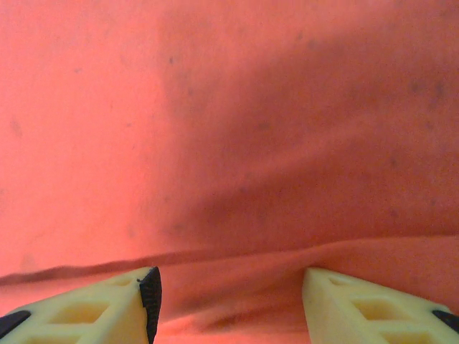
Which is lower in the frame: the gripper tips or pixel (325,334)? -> pixel (325,334)
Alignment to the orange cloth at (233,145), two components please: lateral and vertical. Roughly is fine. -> 1 millimeter right and 36 millimeters up
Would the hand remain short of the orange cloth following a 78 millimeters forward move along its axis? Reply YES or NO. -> NO
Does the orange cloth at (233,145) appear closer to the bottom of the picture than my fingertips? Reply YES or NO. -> NO
